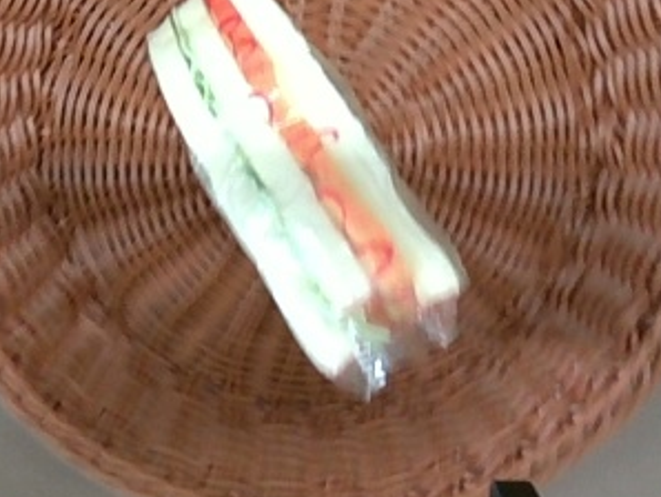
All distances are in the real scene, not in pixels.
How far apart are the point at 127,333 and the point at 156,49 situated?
0.381ft

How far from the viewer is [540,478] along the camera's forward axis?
12.84 inches

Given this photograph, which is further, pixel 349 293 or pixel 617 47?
pixel 617 47

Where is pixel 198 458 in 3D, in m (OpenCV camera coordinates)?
(-0.052, 0.083, 0.341)

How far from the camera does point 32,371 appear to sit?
0.321 m

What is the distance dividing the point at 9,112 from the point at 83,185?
40 mm

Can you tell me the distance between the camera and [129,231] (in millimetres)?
343

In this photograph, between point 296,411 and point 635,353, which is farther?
point 296,411

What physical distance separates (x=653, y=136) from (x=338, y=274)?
0.142 meters

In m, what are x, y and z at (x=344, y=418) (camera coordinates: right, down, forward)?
(0.006, 0.070, 0.359)

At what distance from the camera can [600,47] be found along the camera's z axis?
1.048 feet

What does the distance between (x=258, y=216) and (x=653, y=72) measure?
152mm

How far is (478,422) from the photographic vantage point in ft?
1.126

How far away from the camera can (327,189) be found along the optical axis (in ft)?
0.835

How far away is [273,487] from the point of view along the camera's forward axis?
0.340m

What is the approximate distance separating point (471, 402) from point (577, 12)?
15.7cm

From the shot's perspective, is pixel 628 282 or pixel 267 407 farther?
pixel 267 407

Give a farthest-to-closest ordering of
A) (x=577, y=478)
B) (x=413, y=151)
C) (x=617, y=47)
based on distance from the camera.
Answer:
1. (x=577, y=478)
2. (x=413, y=151)
3. (x=617, y=47)

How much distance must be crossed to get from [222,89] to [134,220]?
0.086 meters

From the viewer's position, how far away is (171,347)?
0.353 meters

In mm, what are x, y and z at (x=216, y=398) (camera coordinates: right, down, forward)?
(-47, 62, 356)

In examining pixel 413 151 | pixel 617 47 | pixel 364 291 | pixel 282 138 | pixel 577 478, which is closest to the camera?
pixel 364 291

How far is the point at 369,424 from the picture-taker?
0.357 m
